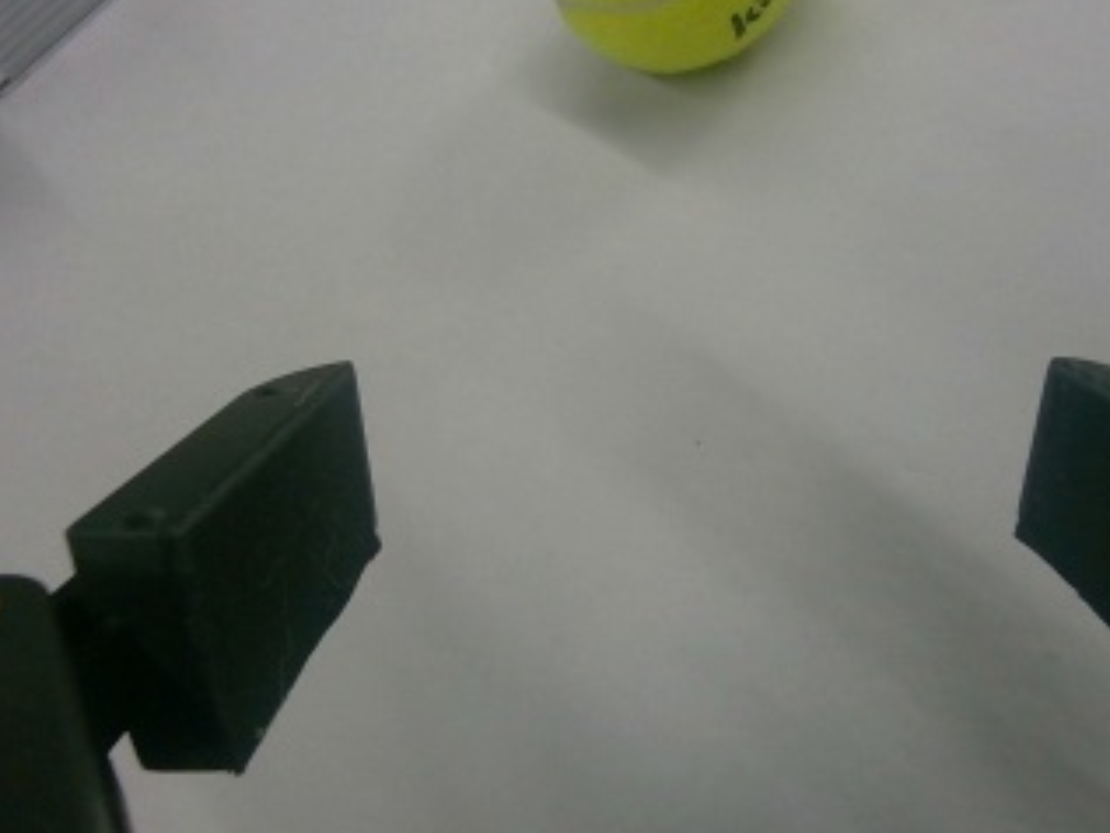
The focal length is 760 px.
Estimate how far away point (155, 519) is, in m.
0.063
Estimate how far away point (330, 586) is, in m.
0.084
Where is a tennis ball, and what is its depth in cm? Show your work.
Location: (663, 33)
Endpoints: (576, 33), (761, 33)
Span in pixels = 761 - 576 = 185 px
Real span: about 4.2 cm
Depth = focal length * real span / span in pixels = 760 * 4.2 / 185 = 17.3 cm
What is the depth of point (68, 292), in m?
0.230
